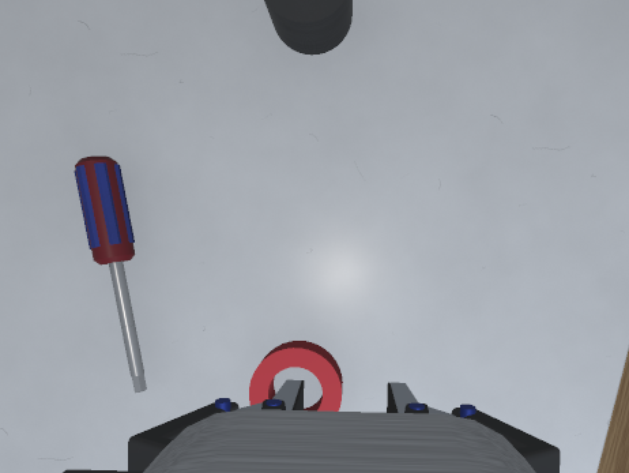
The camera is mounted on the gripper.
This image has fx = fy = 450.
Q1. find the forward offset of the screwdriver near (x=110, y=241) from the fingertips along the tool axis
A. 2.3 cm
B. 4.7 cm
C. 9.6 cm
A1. C

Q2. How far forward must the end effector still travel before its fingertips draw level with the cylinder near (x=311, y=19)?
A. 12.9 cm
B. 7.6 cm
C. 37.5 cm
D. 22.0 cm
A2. B

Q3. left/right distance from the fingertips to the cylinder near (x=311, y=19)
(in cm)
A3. 1.8 cm left

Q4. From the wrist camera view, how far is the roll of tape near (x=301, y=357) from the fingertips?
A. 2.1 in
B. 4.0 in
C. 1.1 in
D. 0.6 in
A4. B

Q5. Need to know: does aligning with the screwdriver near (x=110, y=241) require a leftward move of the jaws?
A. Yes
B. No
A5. A

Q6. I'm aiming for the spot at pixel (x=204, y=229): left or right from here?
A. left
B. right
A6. A

